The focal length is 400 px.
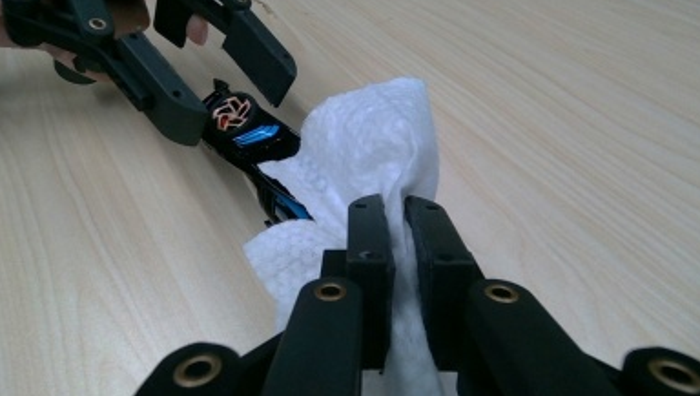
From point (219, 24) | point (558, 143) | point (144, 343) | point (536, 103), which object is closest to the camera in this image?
point (144, 343)

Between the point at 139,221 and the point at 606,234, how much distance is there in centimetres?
23.7

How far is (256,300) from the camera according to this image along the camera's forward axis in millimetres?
179

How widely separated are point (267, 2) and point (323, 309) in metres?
0.341

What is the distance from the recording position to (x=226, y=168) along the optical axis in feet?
0.742

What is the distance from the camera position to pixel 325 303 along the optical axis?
2.47 inches

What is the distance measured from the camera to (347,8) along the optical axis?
33.1 centimetres

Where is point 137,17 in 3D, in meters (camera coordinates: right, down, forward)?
(-0.106, -0.091, 0.198)

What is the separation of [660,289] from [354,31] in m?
0.256

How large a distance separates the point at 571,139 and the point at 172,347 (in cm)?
23.9

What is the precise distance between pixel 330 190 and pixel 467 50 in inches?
9.44

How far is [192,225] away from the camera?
0.668 ft

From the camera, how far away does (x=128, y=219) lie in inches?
8.12

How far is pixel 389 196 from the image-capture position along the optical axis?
0.301 ft

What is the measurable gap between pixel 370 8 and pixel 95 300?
28.7 cm

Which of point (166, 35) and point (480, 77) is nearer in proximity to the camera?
point (166, 35)

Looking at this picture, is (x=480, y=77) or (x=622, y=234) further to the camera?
(x=480, y=77)

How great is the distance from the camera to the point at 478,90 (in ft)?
0.865

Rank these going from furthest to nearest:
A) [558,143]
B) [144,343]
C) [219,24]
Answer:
[558,143] > [219,24] > [144,343]

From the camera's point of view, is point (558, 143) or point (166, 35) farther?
point (558, 143)

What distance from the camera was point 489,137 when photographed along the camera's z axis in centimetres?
23.7

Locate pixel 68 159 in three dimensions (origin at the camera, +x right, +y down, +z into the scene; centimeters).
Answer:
(-16.6, -2.3, 23.3)

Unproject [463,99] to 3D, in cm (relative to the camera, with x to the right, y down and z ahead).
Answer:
(7.4, -6.4, 25.8)
